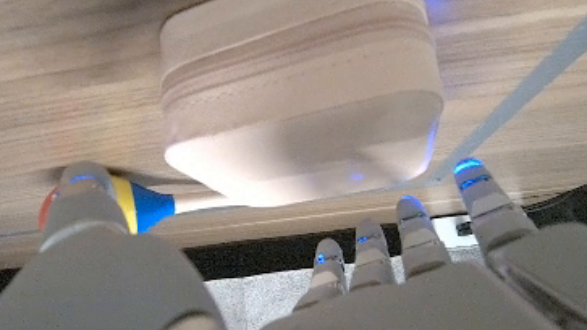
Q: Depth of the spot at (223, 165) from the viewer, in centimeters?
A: 13.3 centimeters.
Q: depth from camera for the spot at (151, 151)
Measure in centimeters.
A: 23.8 centimeters.
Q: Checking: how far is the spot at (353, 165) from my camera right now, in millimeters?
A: 147 millimeters.
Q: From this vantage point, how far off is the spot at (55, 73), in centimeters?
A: 15.4 centimeters.
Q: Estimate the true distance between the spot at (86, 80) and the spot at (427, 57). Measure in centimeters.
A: 14.3 centimeters.
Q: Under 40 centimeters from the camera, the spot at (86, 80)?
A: Yep.
